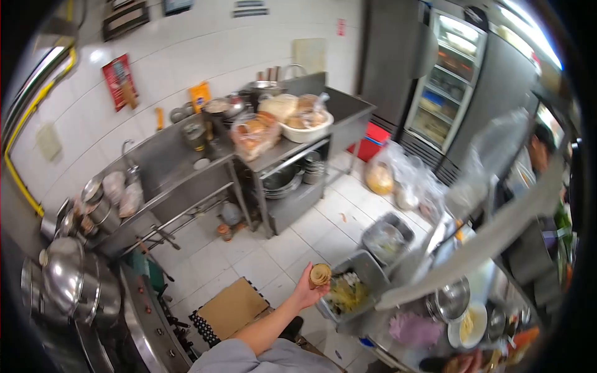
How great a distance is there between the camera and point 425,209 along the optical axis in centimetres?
158.0

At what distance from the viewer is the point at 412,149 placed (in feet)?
5.753

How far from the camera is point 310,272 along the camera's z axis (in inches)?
21.01

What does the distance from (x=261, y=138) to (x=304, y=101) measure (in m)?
0.345

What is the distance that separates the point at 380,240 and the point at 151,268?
1.594 meters

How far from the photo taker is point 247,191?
1.431 meters

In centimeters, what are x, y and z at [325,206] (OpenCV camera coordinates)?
(31.9, 17.1, 175.3)

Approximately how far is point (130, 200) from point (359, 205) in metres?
1.849

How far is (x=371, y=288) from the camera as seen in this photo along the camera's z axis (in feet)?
3.331

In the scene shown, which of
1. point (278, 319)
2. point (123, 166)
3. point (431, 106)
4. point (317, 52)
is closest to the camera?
point (278, 319)

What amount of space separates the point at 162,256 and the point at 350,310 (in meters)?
1.649

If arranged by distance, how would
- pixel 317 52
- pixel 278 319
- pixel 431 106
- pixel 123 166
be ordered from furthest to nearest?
pixel 431 106 > pixel 317 52 > pixel 123 166 > pixel 278 319

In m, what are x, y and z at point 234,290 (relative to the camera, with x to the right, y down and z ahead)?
(-0.430, 0.767, 1.256)

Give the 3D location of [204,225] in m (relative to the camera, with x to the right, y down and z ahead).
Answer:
(-0.796, 0.339, 1.612)

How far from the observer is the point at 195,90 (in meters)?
0.988

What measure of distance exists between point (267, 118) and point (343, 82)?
1242 mm

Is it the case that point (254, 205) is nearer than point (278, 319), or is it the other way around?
point (278, 319)

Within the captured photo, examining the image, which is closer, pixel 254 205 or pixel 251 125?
pixel 251 125

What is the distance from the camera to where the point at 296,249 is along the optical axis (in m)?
1.487

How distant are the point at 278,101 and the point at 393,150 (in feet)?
4.359

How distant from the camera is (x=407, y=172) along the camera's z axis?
169.6 centimetres

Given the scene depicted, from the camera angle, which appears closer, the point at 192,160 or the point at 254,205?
the point at 192,160

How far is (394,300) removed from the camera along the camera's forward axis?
0.525 metres
